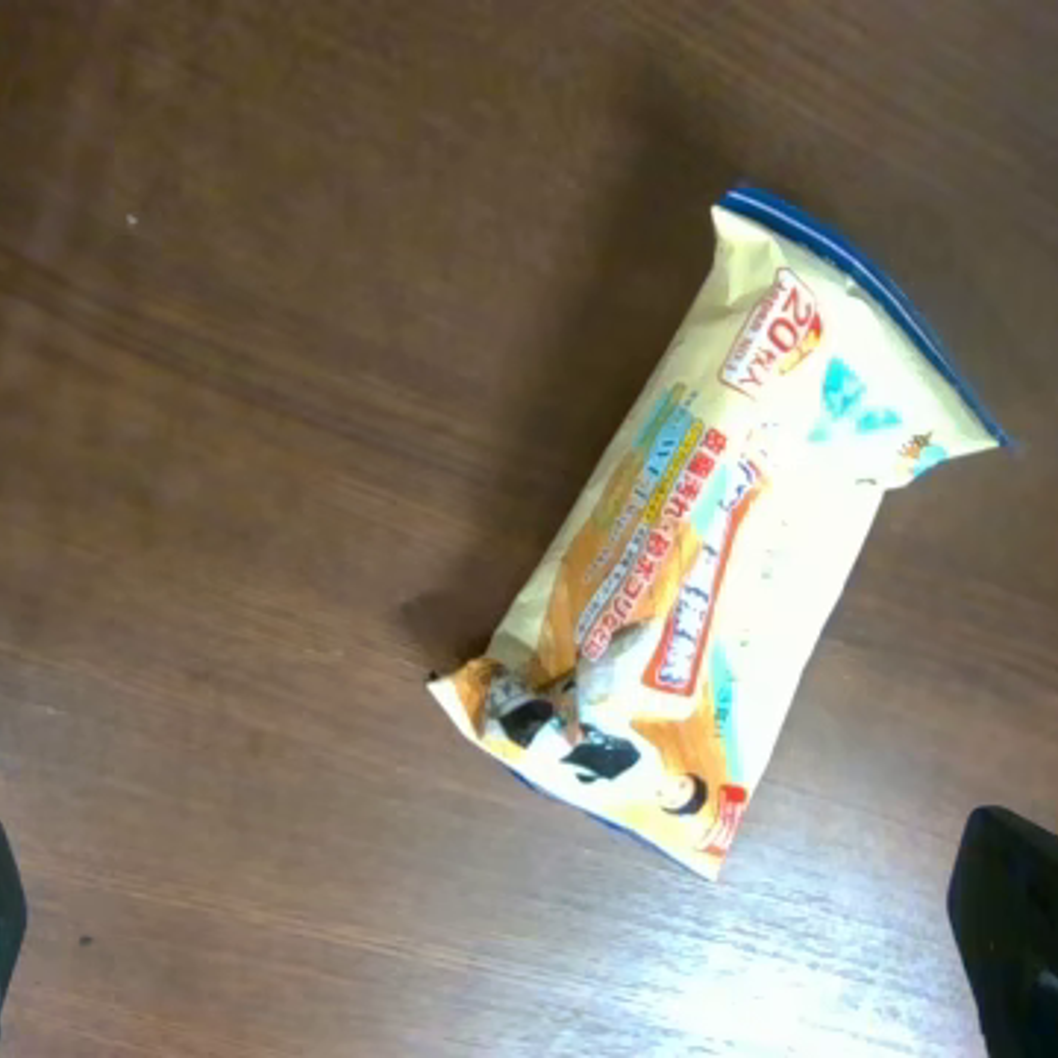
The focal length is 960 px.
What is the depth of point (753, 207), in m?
0.289
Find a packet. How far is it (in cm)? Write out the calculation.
Position in the image: (624, 692)
Opposite edges: (556, 796), (888, 279)
Size in the image = √((888 − 556)² + (796 − 279)²) = 614 px
True size ≈ 19.8 cm
Distance = focal length × true size ÷ size in the image = 960 × 19.8 ÷ 614 = 31.0 cm
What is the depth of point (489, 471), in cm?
33.6
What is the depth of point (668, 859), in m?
0.372
